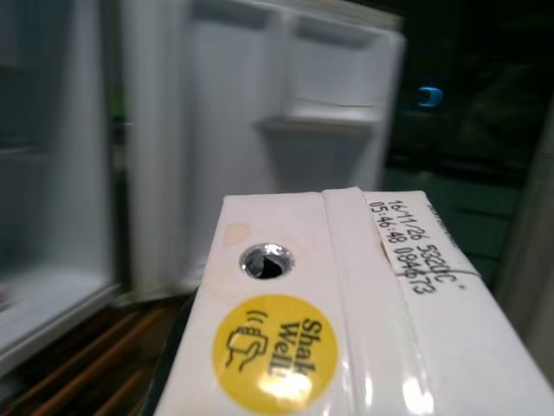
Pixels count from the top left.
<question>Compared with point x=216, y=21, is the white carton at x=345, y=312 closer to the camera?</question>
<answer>Yes</answer>
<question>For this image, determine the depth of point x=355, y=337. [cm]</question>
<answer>About 6.3 centimeters</answer>
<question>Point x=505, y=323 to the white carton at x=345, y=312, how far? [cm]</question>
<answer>About 2.9 centimeters</answer>
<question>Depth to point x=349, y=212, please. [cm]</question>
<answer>About 7.8 centimeters</answer>
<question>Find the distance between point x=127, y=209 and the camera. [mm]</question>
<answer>About 453 millimeters</answer>
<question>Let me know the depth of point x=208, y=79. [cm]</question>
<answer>About 46.6 centimeters</answer>
